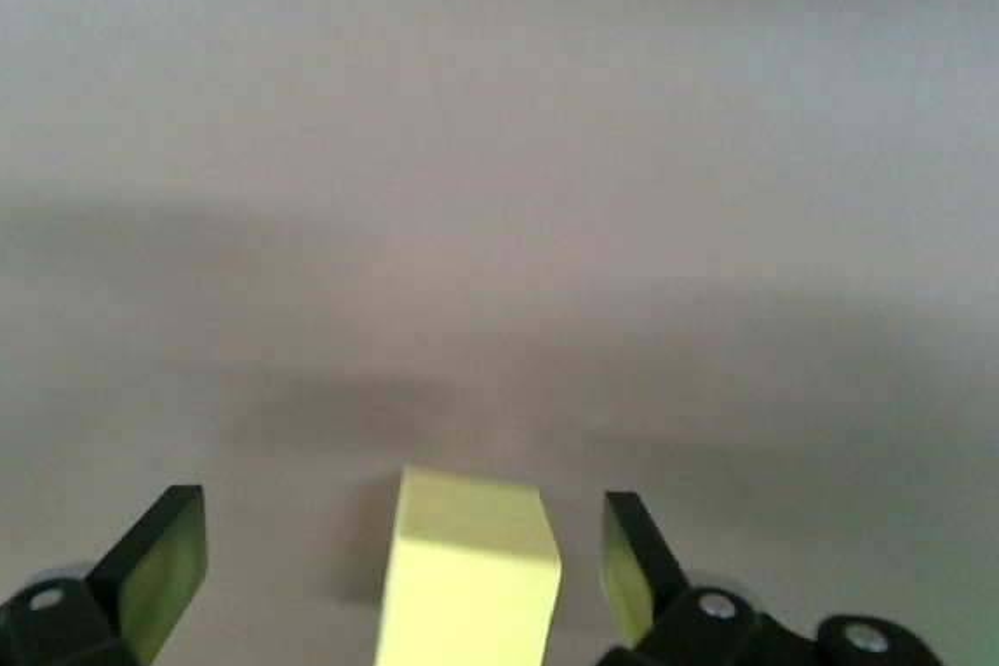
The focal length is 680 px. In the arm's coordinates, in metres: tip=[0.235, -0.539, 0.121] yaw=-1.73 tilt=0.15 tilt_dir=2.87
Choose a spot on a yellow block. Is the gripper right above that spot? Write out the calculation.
Yellow block: pixel (467, 576)
Spot straight below the gripper: (428, 345)
Gap right in the picture ≈ 0.016 m
Gap up in the picture ≈ -0.066 m
Picture right, in the arm's axes = (cos(yaw), sin(yaw)) = (cos(-1.73), sin(-1.73)) = (-0.159, -0.987)
Picture up, in the arm's axes = (-sin(yaw), cos(yaw)) = (0.987, -0.159)
Move = gap right × picture right + gap up × picture up = 0.016 × (-0.159, -0.987) + (-0.066) × (0.987, -0.159) = (-0.068, -0.005) m
Goal = tip + move = (0.235, -0.539) + (-0.068, -0.005) = (0.167, -0.544) m
Length of the move = √((-0.068)² + (-0.005)²) = 0.068 m
Lined up (within 0.02 m)? 0.068 ≥ 0.02, so no
